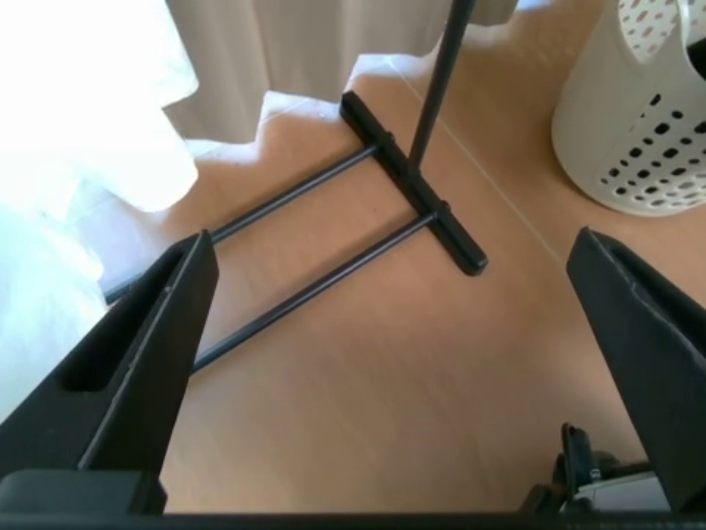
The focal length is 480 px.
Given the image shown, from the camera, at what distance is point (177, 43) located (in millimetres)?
497

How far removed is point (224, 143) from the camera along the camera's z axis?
0.885m

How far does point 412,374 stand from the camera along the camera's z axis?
2.455ft

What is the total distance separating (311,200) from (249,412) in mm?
365

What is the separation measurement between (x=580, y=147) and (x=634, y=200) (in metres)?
0.127

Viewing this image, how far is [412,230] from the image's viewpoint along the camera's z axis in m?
0.810

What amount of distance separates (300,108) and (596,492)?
76.6 cm

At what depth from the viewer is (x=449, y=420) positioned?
72.7cm

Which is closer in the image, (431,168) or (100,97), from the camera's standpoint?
(100,97)

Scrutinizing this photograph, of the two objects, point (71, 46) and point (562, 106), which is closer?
point (71, 46)

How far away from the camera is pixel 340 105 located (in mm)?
903

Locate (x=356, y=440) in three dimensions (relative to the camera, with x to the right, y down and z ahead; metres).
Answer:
(0.005, 0.259, 0.713)

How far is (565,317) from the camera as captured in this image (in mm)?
785

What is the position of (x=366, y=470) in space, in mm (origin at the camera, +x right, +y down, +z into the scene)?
(20, 297, 699)

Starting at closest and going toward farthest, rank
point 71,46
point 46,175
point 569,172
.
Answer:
point 71,46
point 46,175
point 569,172

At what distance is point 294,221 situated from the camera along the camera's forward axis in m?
0.833

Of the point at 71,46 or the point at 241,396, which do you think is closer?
the point at 71,46

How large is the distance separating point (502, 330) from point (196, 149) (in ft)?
1.994

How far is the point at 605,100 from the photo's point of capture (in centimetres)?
69.0

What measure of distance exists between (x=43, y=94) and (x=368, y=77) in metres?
0.709

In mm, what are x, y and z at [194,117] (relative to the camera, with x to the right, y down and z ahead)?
(-245, -229, 750)

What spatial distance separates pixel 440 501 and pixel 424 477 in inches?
1.49

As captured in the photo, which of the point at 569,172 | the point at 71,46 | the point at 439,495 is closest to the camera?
the point at 71,46
